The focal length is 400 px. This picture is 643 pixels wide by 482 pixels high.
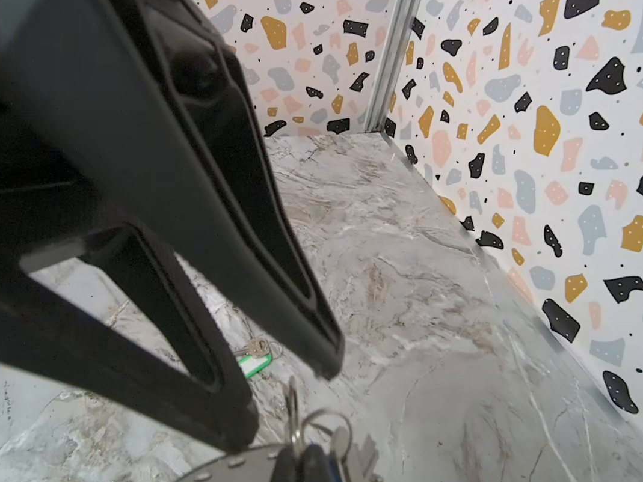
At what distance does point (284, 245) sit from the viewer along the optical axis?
0.316 feet

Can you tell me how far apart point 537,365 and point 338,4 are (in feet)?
2.120

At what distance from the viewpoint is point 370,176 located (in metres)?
0.754

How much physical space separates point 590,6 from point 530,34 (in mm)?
81

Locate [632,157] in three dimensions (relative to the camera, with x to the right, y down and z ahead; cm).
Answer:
(35.3, -8.9, 48.0)

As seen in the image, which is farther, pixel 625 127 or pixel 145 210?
pixel 625 127

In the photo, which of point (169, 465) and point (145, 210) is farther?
point (169, 465)

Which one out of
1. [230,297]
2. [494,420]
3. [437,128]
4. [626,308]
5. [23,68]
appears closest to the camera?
[23,68]

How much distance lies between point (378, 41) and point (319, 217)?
40.2cm

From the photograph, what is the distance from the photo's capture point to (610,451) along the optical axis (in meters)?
0.458

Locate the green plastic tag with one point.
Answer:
(255, 363)

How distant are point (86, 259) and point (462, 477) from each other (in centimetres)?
41.7

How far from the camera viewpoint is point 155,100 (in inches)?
2.32

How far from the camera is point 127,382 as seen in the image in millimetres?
77

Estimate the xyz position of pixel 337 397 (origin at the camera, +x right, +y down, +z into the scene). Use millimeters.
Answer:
(15, 156, 434)

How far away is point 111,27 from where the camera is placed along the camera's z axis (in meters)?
0.054

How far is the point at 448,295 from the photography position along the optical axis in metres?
0.575

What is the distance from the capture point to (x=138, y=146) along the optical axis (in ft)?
0.199
